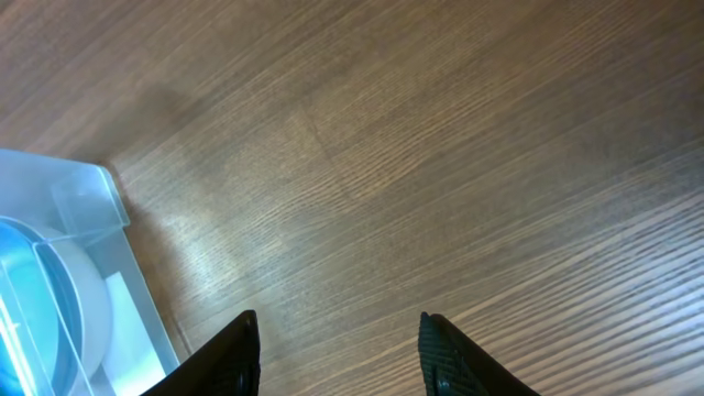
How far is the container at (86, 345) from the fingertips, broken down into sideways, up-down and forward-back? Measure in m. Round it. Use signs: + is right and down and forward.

-0.23, 0.17, 0.15

